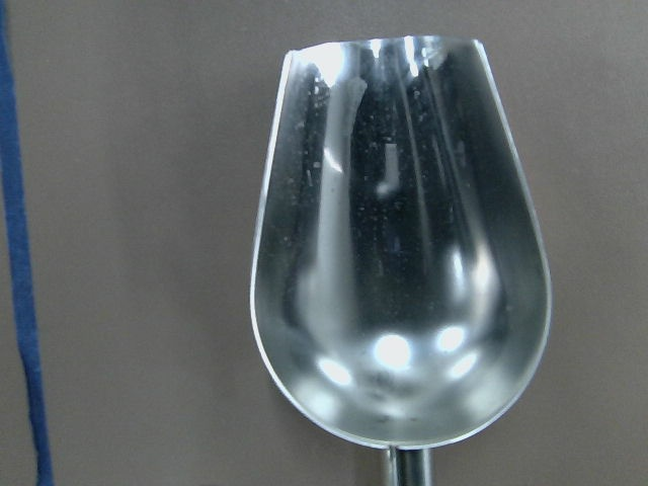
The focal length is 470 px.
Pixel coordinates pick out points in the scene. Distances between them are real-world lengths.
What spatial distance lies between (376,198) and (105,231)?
0.383ft

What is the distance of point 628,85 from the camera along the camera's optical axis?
0.188m

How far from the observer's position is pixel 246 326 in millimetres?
201

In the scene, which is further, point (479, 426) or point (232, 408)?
point (232, 408)

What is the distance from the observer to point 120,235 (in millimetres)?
201

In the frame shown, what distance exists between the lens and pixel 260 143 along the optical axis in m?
0.196

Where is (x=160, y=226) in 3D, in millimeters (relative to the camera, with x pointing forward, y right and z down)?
(200, -70, -6)

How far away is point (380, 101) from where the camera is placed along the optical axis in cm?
17.2

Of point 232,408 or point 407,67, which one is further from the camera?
point 232,408

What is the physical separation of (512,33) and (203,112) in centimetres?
13.0

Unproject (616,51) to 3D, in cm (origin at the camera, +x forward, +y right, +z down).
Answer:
(18.7, 11.7, -7.6)

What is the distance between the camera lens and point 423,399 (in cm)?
17.2

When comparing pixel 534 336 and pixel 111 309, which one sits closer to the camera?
pixel 534 336

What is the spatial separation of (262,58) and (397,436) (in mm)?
156

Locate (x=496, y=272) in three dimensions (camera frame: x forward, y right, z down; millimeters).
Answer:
(181, 66, 12)

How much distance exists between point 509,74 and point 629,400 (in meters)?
0.145

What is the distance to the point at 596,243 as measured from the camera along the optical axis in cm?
19.2

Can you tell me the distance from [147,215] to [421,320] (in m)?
0.122

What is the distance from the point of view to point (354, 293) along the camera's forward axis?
179mm

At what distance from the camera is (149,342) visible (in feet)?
0.670

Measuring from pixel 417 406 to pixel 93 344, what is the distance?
141 millimetres
